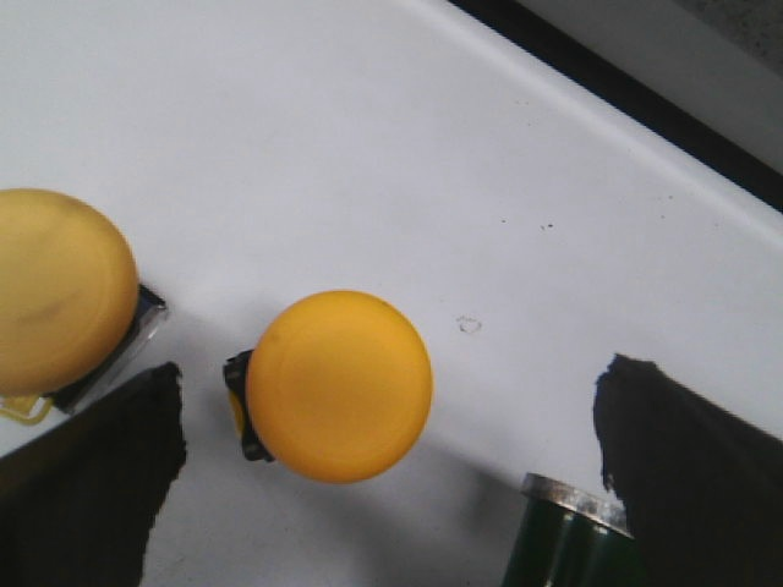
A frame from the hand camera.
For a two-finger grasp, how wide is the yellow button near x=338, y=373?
It measures about 1.5 inches.
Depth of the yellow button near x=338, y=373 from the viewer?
Roughly 4.8 inches from the viewpoint.
